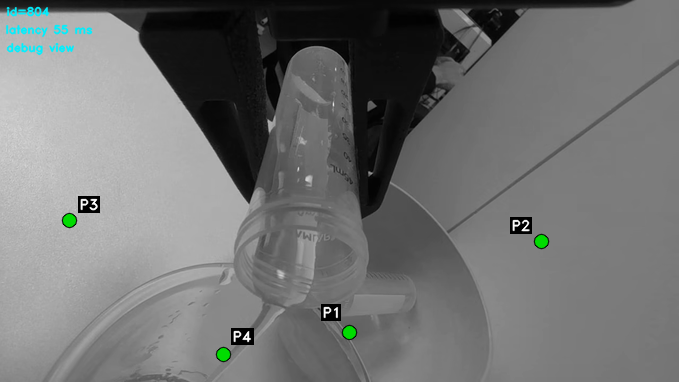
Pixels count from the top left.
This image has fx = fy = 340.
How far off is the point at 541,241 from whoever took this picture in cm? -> 29.5
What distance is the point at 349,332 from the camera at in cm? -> 23.9
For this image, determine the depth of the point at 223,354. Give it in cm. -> 19.2
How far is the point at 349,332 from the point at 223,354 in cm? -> 8.7
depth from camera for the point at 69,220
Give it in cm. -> 18.5
